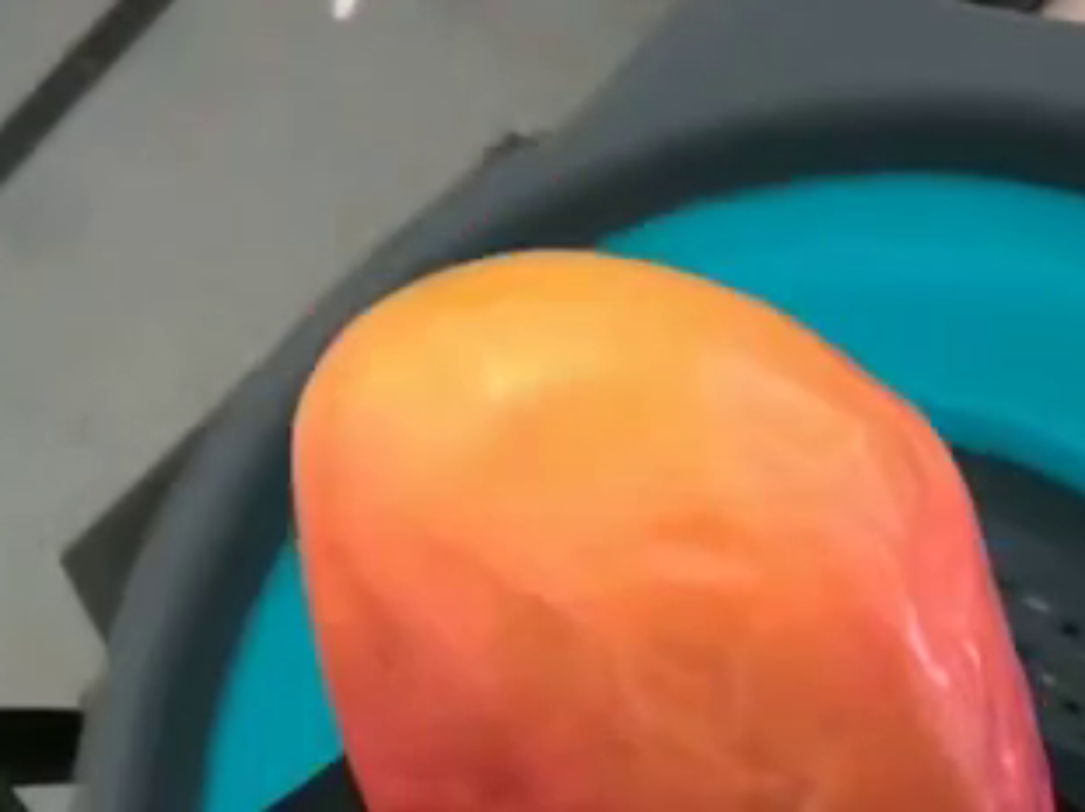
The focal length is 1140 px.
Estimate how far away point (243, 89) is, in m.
1.373
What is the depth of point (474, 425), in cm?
8.0
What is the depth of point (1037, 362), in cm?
15.9
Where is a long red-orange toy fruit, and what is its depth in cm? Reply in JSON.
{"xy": [677, 677], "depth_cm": 7.7}
